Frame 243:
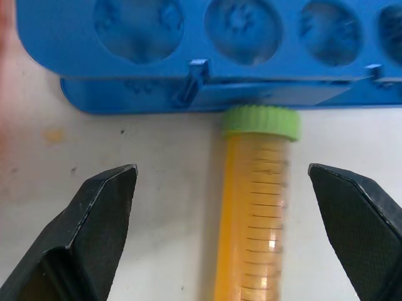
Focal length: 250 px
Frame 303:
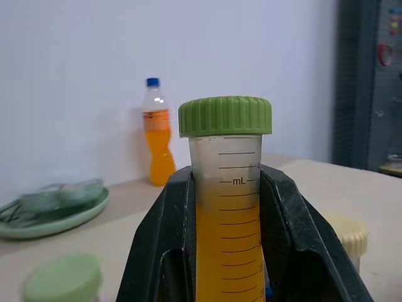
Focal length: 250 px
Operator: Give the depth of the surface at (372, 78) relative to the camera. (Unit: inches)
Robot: 36.9
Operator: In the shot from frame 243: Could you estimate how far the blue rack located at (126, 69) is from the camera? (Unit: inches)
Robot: 3.1
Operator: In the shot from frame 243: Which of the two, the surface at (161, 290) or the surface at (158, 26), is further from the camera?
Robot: surface at (161, 290)
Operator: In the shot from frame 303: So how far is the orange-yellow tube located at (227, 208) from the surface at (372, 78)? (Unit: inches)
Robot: 43.5
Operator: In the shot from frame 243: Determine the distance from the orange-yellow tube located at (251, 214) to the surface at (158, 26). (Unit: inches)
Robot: 3.5
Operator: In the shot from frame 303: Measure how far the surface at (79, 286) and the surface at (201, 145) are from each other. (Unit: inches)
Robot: 4.1
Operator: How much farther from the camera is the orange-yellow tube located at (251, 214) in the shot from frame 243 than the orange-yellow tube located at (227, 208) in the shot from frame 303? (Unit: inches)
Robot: 1.2
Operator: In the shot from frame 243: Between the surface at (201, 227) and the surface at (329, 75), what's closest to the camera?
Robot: surface at (329, 75)
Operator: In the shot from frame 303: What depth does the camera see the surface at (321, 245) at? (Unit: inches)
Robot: 2.3
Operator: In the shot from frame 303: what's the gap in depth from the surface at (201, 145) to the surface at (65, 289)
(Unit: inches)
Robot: 1.5
